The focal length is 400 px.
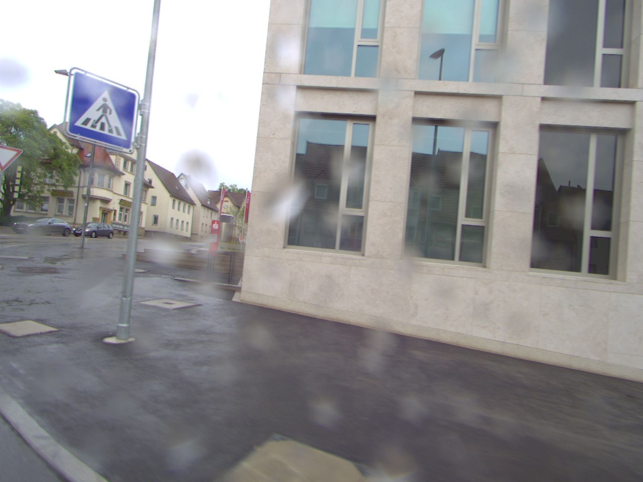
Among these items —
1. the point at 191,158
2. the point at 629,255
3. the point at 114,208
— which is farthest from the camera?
the point at 114,208

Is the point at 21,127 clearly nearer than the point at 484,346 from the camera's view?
Yes

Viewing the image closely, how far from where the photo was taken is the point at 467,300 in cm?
881

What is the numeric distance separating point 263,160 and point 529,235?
244 inches

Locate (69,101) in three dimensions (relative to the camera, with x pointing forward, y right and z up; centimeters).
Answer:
(466, -299, 159)

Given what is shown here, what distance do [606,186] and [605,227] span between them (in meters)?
0.88

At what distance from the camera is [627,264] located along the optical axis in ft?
28.3

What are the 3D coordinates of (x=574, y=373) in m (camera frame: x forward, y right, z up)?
(7.98, 5.03, -2.55)

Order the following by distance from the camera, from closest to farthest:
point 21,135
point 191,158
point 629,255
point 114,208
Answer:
point 21,135 < point 191,158 < point 629,255 < point 114,208

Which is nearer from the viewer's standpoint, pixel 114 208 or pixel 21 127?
pixel 21 127

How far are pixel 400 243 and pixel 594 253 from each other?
4.26 metres

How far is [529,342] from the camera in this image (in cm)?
862

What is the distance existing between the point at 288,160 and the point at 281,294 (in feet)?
9.88

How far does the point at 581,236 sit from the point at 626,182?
4.74 feet

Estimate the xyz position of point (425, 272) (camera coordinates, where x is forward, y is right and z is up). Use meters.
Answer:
(8.93, 2.33, -0.69)

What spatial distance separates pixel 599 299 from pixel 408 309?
400 cm

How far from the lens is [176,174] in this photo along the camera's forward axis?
5277 mm

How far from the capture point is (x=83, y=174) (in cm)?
4791

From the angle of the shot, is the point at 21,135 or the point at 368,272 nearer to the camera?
the point at 21,135

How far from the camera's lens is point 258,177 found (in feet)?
30.7

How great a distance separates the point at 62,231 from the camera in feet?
104

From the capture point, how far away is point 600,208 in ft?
29.5

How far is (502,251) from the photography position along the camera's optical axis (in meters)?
8.81
